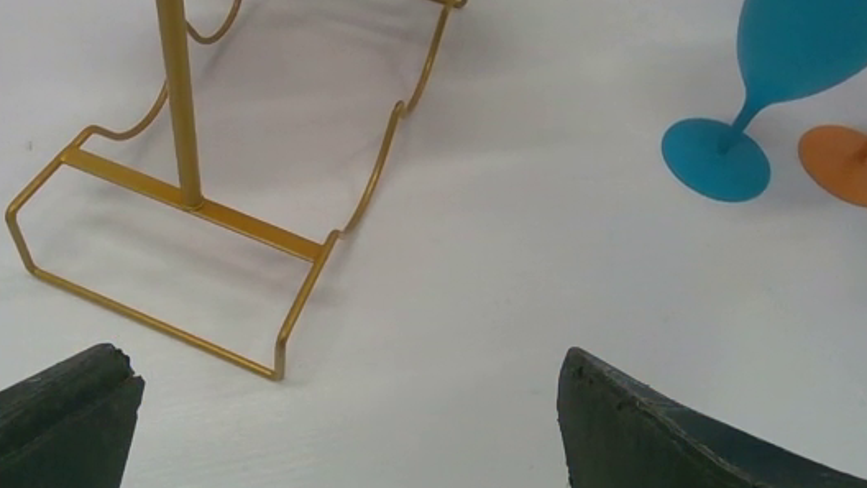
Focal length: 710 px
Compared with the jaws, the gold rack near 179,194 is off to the left.
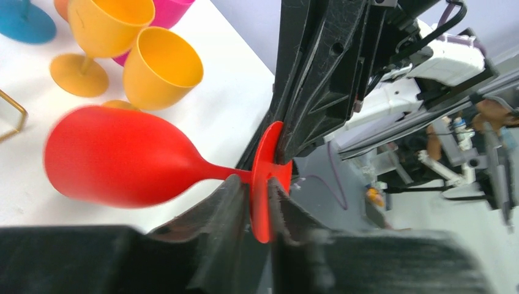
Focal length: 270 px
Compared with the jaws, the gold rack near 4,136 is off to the left.
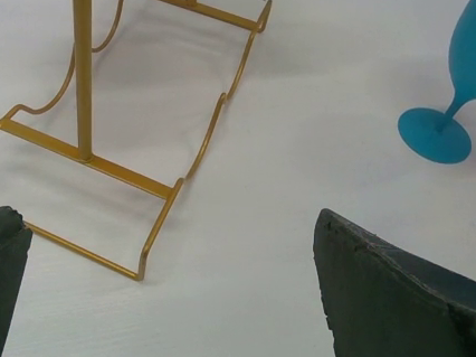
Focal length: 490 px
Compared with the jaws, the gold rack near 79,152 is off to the left.
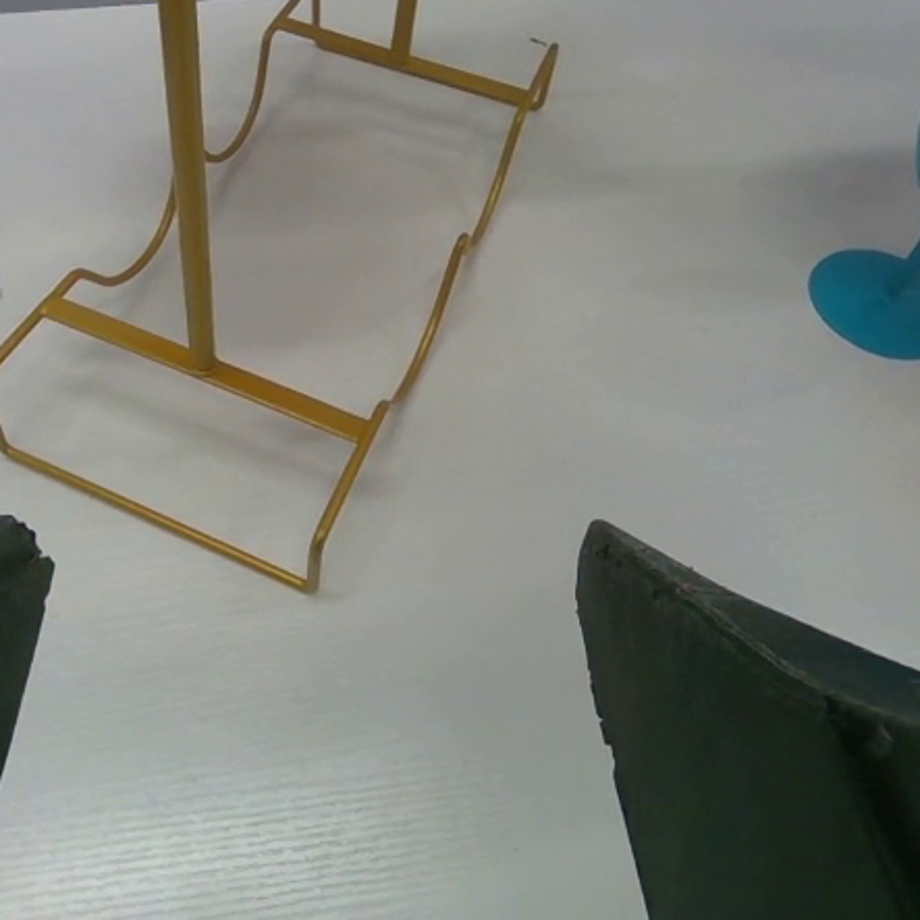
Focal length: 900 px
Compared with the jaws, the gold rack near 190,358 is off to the left.
